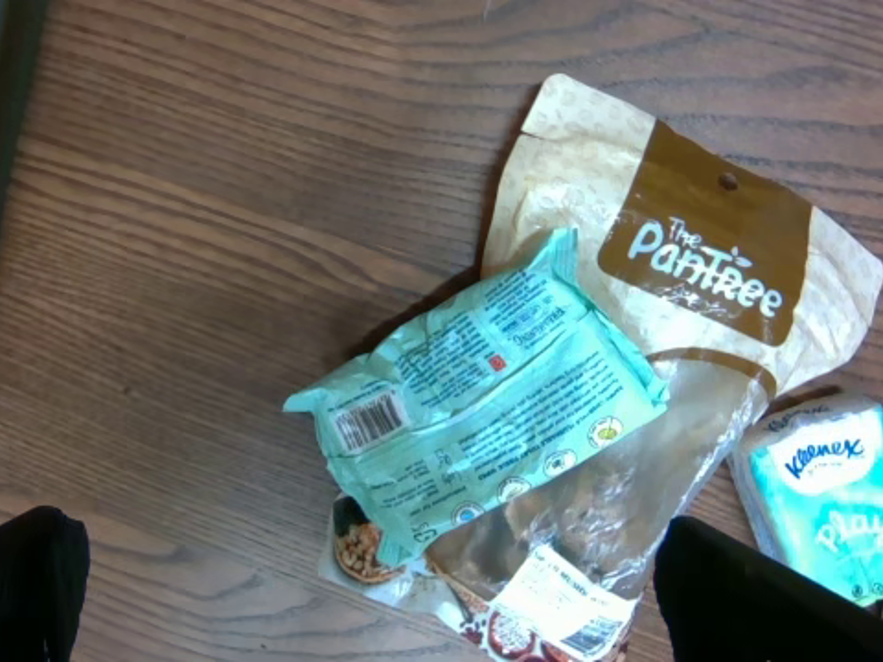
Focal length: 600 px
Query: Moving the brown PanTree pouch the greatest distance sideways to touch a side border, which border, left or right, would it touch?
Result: Left
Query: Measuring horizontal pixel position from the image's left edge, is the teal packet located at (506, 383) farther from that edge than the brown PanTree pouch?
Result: No
